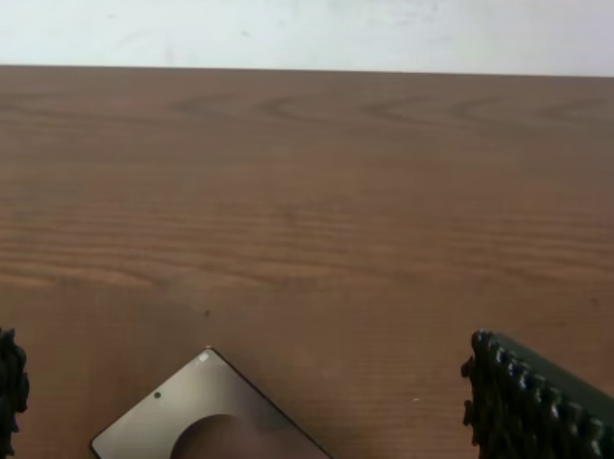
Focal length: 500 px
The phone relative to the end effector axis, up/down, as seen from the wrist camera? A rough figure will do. 14 cm down
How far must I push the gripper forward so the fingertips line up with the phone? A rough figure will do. About 10 cm
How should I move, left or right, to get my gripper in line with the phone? Left
